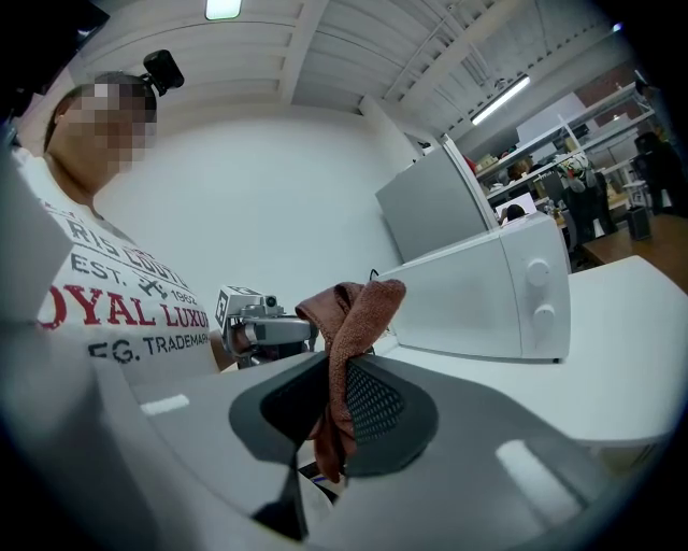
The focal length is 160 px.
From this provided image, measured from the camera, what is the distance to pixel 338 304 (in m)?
0.107

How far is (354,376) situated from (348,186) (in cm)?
123.7

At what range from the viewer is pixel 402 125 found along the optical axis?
1339 mm

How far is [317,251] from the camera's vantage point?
897 mm

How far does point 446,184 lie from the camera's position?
69.1 centimetres

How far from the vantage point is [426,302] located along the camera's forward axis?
0.394 meters

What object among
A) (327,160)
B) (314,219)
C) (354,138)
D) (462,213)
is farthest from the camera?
(354,138)

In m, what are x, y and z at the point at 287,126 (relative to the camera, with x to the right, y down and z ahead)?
(-0.454, -1.195, 1.026)

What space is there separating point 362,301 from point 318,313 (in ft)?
0.099

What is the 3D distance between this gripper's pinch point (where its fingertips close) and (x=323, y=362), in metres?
0.017

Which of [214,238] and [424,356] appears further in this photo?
[214,238]

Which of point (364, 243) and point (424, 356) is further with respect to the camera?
point (364, 243)

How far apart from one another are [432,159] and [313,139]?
952mm

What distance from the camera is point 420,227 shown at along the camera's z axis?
86.1 centimetres

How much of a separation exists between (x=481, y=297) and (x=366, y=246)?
0.816 meters

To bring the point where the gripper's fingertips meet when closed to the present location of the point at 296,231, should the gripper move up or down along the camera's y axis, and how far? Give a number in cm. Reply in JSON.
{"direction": "up", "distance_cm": 27.9}

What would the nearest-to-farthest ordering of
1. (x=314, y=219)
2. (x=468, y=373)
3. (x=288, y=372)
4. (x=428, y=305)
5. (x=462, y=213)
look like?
(x=288, y=372)
(x=468, y=373)
(x=428, y=305)
(x=462, y=213)
(x=314, y=219)

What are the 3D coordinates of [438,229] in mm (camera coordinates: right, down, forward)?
(515, -231, 792)

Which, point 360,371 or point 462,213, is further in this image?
point 462,213

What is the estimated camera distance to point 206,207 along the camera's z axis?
69.0cm

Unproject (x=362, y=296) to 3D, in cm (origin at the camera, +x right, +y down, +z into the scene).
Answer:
(1.2, 1.5, 10.0)

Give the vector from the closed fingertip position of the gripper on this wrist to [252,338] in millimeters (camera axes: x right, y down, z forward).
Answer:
(-120, 39, 94)

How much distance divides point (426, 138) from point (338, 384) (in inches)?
96.93

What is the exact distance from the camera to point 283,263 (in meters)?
0.806

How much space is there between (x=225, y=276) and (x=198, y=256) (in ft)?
0.578

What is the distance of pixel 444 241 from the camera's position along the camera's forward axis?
782 mm

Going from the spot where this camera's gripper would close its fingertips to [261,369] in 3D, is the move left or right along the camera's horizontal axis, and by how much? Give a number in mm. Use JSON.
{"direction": "left", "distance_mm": 36}
